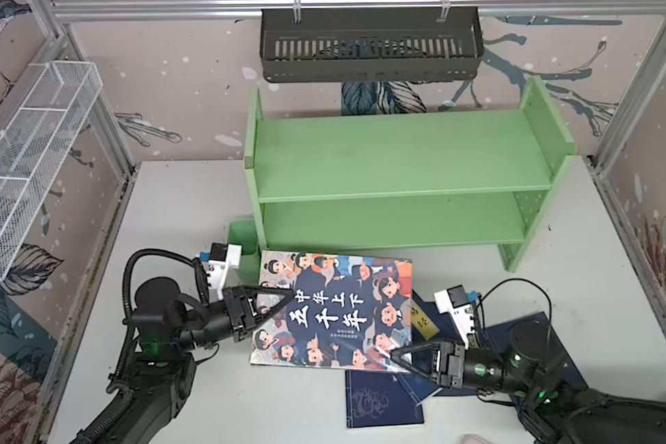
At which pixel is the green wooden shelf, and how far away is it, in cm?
(410, 180), 81.7 cm
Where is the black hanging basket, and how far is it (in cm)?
(298, 45), 95.0 cm
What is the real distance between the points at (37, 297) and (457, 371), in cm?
77.2
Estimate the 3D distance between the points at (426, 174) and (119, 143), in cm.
74.4
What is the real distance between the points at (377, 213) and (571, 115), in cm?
55.7
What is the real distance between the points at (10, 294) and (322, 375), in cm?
55.5
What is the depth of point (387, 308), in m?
0.761
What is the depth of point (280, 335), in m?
0.732
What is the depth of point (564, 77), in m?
1.092
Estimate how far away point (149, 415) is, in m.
0.566
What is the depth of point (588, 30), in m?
1.000
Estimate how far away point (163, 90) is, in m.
1.106
